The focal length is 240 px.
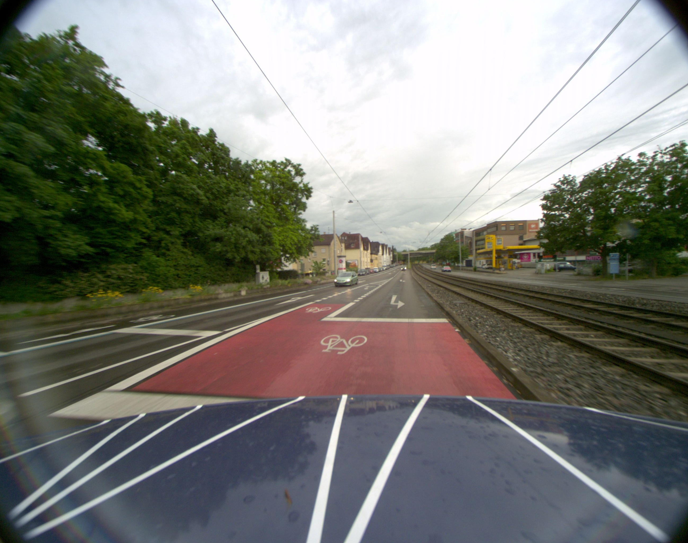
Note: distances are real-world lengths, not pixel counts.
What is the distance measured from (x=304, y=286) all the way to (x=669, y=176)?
109 ft

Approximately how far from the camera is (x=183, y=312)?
11.1m

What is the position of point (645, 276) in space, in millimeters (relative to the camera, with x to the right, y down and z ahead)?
(28348, 468, 22648)

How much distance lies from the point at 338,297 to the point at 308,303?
3.23 m

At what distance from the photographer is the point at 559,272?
3762 centimetres

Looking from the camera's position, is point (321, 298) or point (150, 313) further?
point (321, 298)

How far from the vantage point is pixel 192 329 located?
7599mm

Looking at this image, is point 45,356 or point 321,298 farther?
point 321,298

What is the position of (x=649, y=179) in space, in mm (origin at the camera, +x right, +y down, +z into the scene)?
(27354, -8175, 21621)

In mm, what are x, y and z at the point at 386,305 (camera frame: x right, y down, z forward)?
(1882, 1536, 10727)

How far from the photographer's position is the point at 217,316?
31.9 feet

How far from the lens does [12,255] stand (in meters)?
8.46

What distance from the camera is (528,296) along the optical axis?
525 inches

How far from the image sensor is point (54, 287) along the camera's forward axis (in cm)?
1065

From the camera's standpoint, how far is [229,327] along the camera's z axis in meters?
7.57

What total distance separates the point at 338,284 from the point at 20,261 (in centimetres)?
1907

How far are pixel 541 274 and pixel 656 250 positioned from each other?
1380 cm

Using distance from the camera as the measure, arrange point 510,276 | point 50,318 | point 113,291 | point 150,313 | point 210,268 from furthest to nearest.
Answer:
point 510,276 > point 210,268 > point 113,291 > point 150,313 > point 50,318

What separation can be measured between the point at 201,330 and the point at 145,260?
10.0 meters

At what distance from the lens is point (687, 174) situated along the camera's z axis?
18.8 m

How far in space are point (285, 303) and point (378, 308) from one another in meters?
5.48

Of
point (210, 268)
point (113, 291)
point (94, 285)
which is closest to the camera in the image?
point (94, 285)
